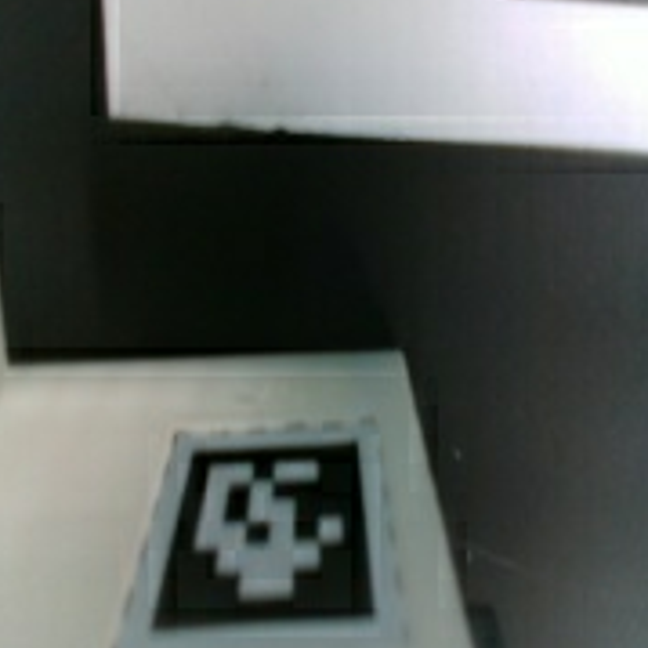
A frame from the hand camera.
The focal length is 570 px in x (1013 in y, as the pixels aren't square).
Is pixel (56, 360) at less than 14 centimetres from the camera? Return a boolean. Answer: true
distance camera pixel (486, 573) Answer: I'd say 9.7 centimetres.
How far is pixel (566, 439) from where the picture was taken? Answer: Looks like 9.3 centimetres.
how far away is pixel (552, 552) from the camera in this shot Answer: 9.6 centimetres.
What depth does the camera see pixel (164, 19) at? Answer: It's 7.7 centimetres away.
